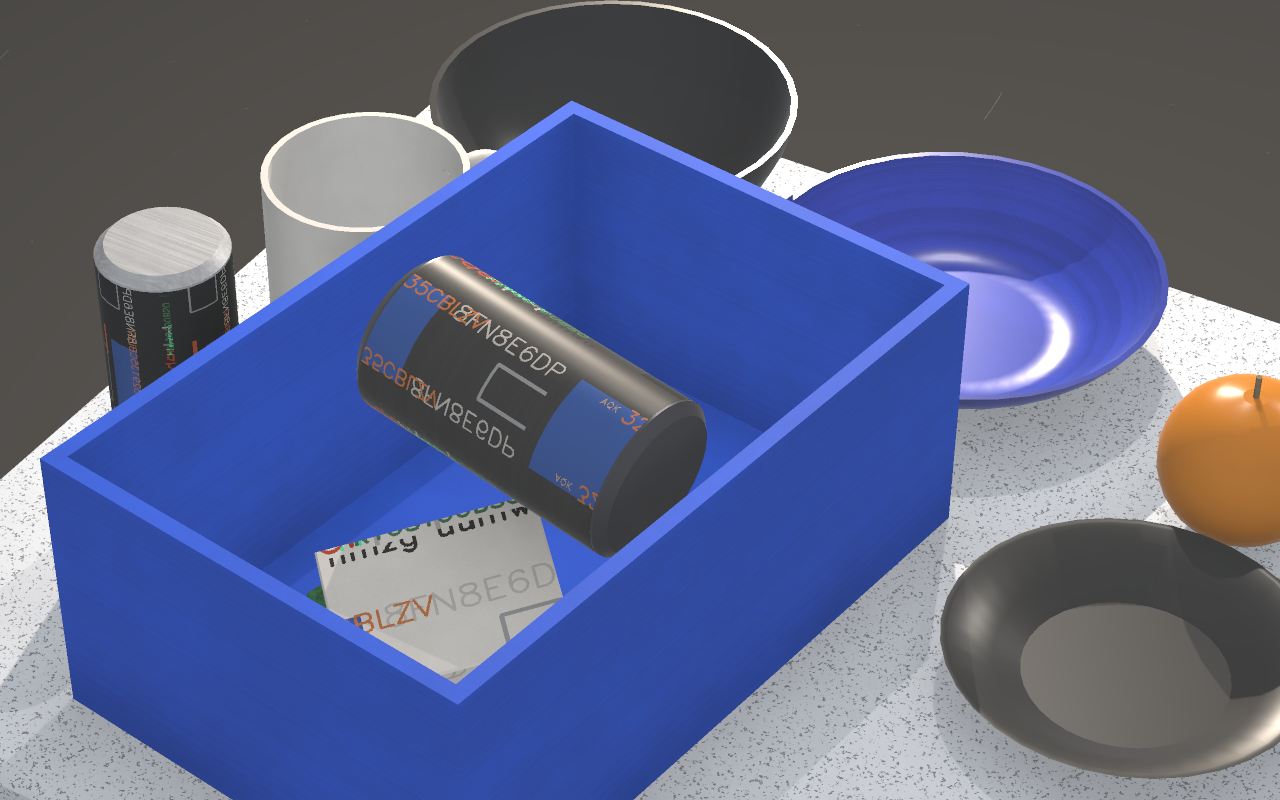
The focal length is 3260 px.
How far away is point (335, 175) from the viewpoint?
1.382m

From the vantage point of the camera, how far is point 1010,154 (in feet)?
9.113

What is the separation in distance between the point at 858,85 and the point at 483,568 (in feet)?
5.599

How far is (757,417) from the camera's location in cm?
137.0

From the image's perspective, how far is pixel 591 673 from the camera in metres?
1.143

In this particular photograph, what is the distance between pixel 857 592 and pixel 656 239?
6.89 inches

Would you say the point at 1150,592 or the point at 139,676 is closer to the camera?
the point at 139,676

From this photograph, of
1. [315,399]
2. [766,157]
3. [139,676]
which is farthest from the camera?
[766,157]

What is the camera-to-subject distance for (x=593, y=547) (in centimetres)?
118.2

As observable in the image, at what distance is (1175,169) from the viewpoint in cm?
276.2

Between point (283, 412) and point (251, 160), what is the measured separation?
4.978 ft

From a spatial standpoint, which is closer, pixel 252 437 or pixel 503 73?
pixel 252 437

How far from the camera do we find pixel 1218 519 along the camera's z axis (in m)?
1.292

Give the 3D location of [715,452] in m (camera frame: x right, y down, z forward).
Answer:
(0.032, 0.022, 1.362)

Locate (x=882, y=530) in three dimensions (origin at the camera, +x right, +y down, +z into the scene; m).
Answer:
(0.096, 0.052, 1.289)

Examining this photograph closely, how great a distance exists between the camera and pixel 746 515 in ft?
3.899

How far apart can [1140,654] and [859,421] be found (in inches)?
5.83

